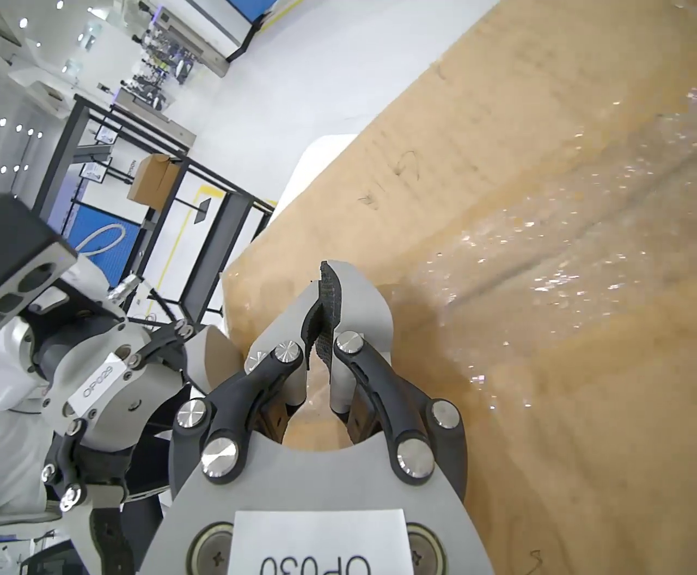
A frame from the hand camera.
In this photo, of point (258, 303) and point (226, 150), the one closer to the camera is point (258, 303).
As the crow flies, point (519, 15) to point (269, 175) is 7.1 feet.
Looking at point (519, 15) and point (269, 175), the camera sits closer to point (519, 15).
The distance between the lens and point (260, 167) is 7.2 feet.
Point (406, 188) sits 0.4 feet from the camera.
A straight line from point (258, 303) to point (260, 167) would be 7.5 feet long.
